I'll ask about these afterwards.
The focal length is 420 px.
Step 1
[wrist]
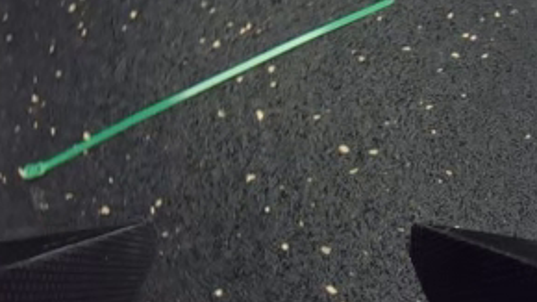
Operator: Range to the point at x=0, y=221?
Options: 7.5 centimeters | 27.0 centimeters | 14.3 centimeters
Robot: 27.0 centimeters
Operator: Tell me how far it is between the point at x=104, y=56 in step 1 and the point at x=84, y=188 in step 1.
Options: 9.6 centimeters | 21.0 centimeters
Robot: 9.6 centimeters
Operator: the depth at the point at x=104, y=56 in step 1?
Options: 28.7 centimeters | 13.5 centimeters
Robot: 28.7 centimeters
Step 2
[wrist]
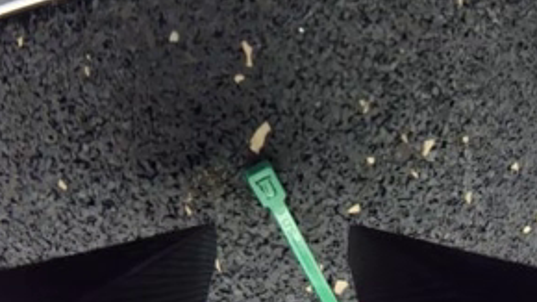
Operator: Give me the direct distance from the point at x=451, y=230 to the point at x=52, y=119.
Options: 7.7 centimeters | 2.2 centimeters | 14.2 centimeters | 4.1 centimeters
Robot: 14.2 centimeters
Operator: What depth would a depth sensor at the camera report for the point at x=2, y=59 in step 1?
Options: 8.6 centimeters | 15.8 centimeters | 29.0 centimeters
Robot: 29.0 centimeters
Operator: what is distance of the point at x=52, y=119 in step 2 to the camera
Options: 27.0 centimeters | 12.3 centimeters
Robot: 12.3 centimeters
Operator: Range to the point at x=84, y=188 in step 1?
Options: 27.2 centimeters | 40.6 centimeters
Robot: 27.2 centimeters
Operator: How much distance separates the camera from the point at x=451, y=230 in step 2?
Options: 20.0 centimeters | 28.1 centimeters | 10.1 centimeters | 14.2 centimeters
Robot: 14.2 centimeters
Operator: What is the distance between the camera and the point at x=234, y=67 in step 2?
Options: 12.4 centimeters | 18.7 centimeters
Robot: 12.4 centimeters
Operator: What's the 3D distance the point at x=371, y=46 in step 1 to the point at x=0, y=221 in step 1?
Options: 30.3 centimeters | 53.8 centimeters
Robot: 30.3 centimeters
